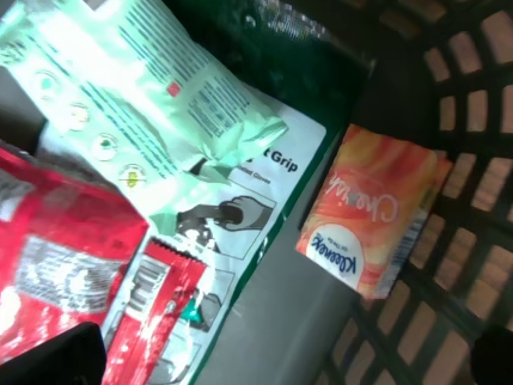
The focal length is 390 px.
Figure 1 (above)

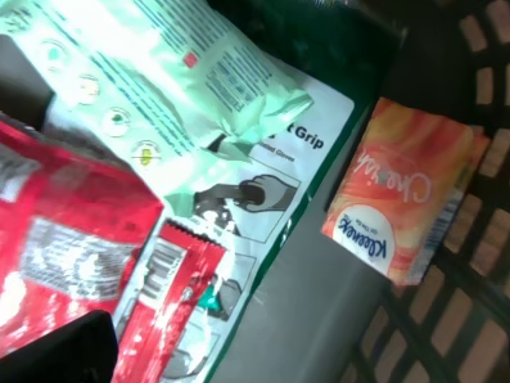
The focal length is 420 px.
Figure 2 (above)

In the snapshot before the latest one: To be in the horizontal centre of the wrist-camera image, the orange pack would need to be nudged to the left.
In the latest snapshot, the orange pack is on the right.
